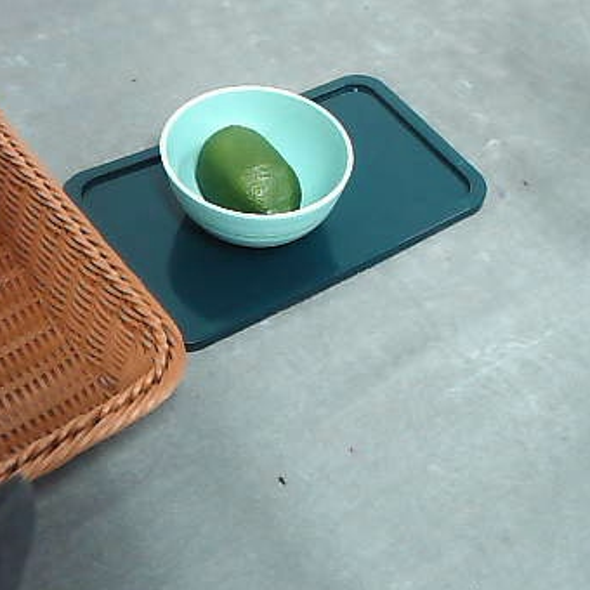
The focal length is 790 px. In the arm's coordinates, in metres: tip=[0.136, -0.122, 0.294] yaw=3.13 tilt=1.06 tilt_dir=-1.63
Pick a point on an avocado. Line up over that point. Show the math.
Avocado: pixel (250, 170)
Going straight down, the gripper lands: below the picture
Error right in the picture ≈ -0.032 m
Error up in the picture ≈ 0.331 m
Picture right, in the arm's axes = (cos(yaw), sin(yaw)) = (cos(3.13), sin(3.13)) = (-1.000, 0.012)
Picture up, in the arm's axes = (-sin(yaw), cos(yaw)) = (-0.012, -1.000)
Move = error right * picture right + error up * picture up = -0.032 * (-1.000, 0.012) + 0.331 * (-0.012, -1.000) = (0.028, -0.331) m
New position = tip + move = (0.136, -0.122) + (0.028, -0.331) = (0.164, -0.453) m
Distance to move = sqrt(0.028^2 + (-0.331)^2) = 0.332 m
Lined up before the move (within 0.02 m)? 0.332 >= 0.02, so no
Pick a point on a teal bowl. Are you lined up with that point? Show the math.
Teal bowl: pixel (320, 146)
Going straight down, the gripper lands: below the picture
Error right in the picture ≈ 0.012 m
Error up in the picture ≈ 0.362 m
Picture right, in the arm's axes = (cos(yaw), sin(yaw)) = (cos(3.13), sin(3.13)) = (-1.000, 0.012)
Picture up, in the arm's axes = (-sin(yaw), cos(yaw)) = (-0.012, -1.000)
Move = error right * picture right + error up * picture up = 0.012 * (-1.000, 0.012) + 0.362 * (-0.012, -1.000) = (-0.016, -0.362) m
New position = tip + move = (0.136, -0.122) + (-0.016, -0.362) = (0.120, -0.484) m
Distance to move = sqrt((-0.016)^2 + (-0.362)^2) = 0.362 m
Lined up (within 0.02 m)? 0.362 >= 0.02, so no
